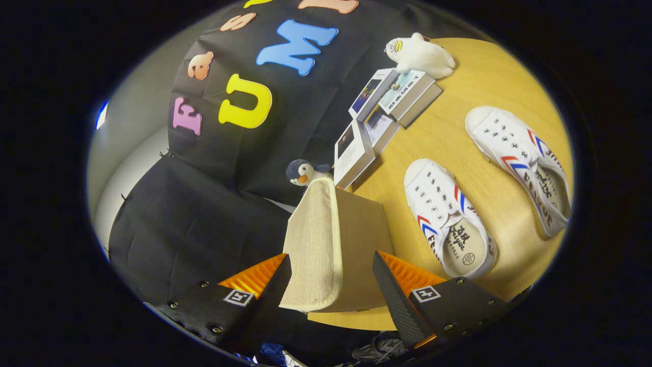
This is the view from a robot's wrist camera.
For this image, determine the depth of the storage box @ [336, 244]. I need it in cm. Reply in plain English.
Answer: The estimated depth of the storage box @ [336, 244] from the camera is 22.5 centimeters.
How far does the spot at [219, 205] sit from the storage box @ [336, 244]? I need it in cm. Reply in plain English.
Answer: The storage box @ [336, 244] and the spot at [219, 205] are 104.3 centimeters apart.
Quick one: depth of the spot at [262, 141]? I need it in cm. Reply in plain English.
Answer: Relative to the camera, the spot at [262, 141] sits at a depth of 88.1 centimeters.
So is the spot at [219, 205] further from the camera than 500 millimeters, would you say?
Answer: yes
